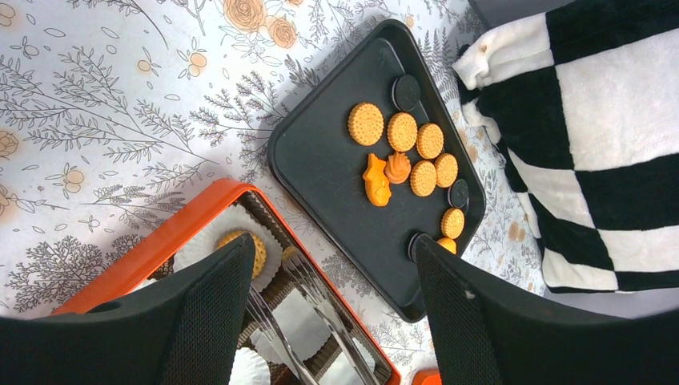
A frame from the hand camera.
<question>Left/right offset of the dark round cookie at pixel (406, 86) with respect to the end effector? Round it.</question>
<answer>8 centimetres right</answer>
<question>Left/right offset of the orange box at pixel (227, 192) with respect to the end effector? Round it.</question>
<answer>9 centimetres left</answer>
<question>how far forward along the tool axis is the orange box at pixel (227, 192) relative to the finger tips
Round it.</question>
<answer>10 centimetres</answer>
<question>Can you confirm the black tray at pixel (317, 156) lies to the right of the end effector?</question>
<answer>Nope</answer>
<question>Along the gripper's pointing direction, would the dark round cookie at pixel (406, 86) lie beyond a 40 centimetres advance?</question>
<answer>Nope</answer>
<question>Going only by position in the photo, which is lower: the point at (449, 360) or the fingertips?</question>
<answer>The point at (449, 360)</answer>
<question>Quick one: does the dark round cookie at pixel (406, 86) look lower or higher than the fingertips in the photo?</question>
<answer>Higher</answer>
